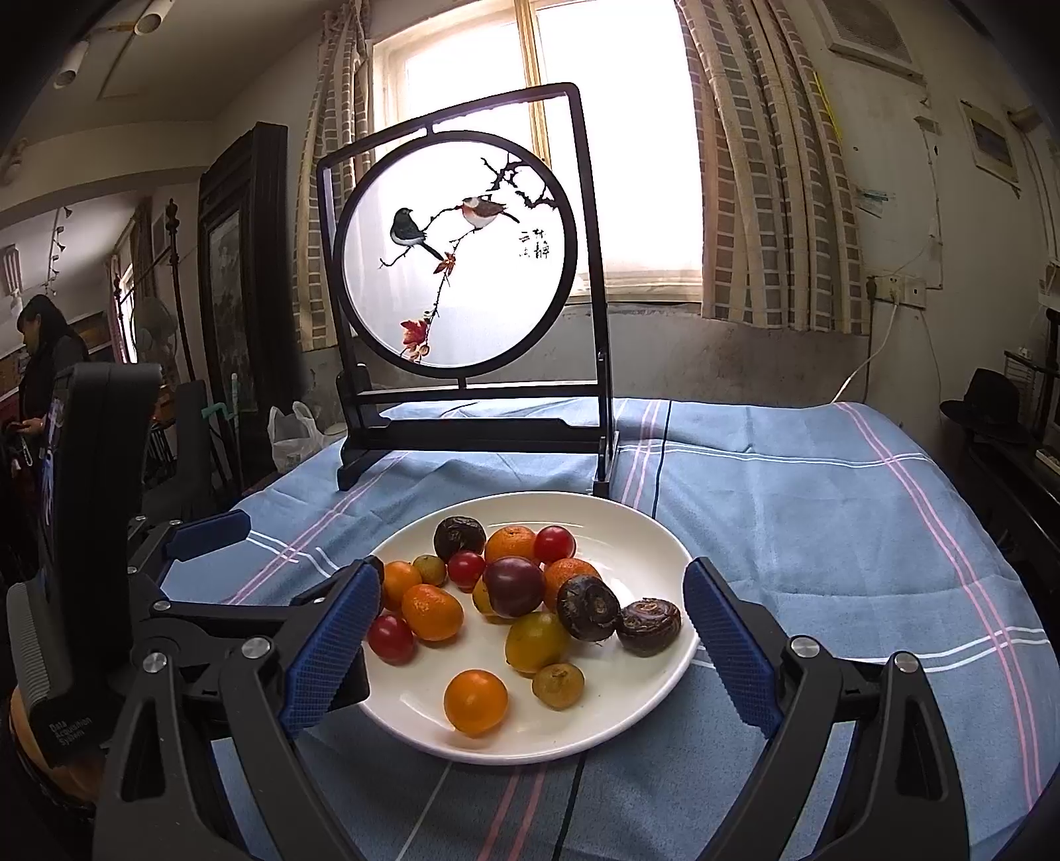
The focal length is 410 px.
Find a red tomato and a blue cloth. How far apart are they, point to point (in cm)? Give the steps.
Red tomato: at (554, 542), depth ≈ 28.7 cm
Blue cloth: at (826, 518), depth ≈ 32.1 cm
Offset in the image plane ≈ 27.2 cm
Depth offset = 32.1 − 28.7 = 3.4 cm
Total distance = √(offset in the image plane² + depth offset²) = √(27.2² + 3.4²) = 27.4 cm
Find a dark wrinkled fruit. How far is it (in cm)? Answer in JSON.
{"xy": [649, 623], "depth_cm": 22.1}
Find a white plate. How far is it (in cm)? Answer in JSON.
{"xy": [635, 554], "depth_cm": 30.9}
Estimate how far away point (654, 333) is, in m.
1.036
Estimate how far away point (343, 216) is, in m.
0.404
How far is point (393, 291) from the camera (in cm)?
44.2
